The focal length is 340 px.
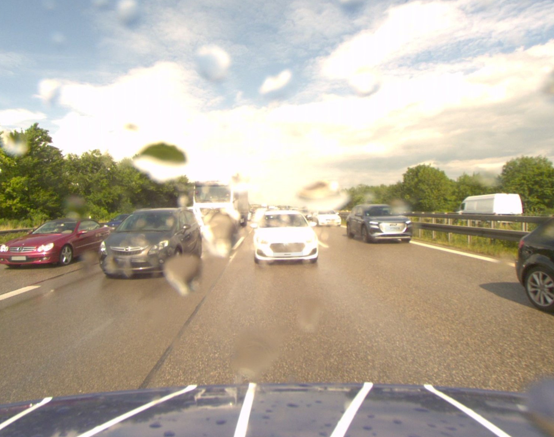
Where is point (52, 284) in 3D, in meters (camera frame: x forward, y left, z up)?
(7.81, 5.38, -1.58)

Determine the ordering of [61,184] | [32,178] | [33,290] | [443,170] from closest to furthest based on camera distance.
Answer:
[33,290] < [32,178] < [61,184] < [443,170]

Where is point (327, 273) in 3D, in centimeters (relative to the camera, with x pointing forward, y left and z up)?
(859, -121, -136)

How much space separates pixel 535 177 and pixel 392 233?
1541 inches

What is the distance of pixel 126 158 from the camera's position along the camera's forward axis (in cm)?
4798

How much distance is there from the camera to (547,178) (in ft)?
135

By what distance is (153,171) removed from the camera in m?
47.9

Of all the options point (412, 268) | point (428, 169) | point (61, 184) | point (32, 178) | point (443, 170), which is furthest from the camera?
point (443, 170)

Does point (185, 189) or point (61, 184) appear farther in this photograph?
point (185, 189)

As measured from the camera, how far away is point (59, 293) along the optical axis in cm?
700

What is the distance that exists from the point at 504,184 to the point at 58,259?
59.6 meters

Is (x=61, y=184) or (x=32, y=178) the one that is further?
(x=61, y=184)

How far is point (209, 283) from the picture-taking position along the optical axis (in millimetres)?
7657

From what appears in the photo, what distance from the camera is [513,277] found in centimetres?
548

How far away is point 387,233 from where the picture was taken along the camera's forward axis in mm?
14025

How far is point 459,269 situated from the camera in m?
8.95

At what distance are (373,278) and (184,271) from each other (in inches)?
195

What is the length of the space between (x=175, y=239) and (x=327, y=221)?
19.6 m

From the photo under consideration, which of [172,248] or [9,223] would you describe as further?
[9,223]

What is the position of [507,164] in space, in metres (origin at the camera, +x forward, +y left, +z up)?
(54.07, -34.44, 8.15)

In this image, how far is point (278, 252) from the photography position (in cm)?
931

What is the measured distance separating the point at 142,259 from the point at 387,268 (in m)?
6.18

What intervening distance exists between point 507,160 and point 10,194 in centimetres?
6204
